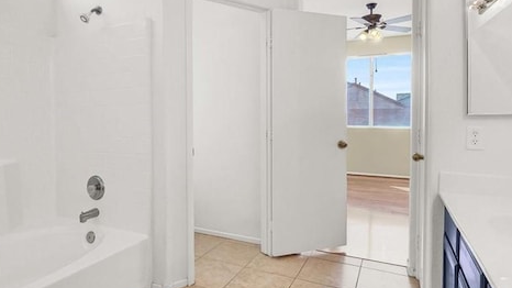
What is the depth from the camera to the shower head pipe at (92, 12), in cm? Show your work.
Edges: (80, 20), (102, 8)
True size parallel to the image plane: about 18.9 cm
Apparent size = sqrt((102 - 80)^2 + (20 - 8)^2) = 25 px
Focal length: about 350 px
Depth = focal length * true size / apparent size = 350 * 18.9 / 25 = 264.6 cm
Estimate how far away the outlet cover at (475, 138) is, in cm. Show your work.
Edges: (474, 126), (474, 150)
True size parallel to the image plane: about 12.1 cm
Apparent size = 150 - 126 = 24 px
Depth = focal length * true size / apparent size = 350 * 12.1 / 24 = 176.5 cm
